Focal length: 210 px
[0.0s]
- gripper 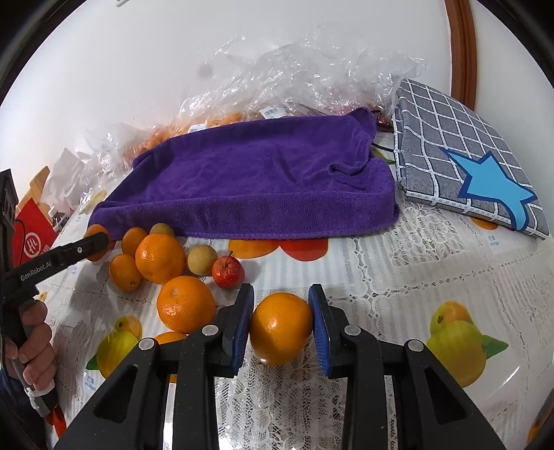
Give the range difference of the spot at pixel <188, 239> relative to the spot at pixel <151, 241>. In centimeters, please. 4.7 centimeters
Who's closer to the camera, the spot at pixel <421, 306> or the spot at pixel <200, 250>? The spot at pixel <421, 306>
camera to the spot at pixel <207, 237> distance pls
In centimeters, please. 18.4 centimeters
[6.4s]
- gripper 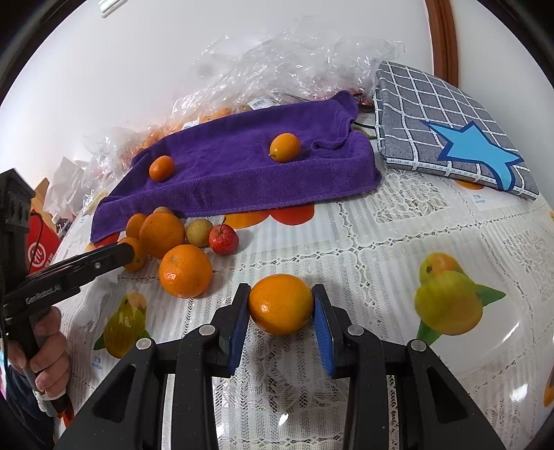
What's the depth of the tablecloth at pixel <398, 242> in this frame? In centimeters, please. 13.9 centimeters
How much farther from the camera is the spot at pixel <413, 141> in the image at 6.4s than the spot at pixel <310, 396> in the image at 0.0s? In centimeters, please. 9.8 centimeters
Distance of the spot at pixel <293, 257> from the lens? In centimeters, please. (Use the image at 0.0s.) 16.3 centimeters
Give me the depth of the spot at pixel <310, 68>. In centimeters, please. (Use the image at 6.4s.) 30.2 centimeters
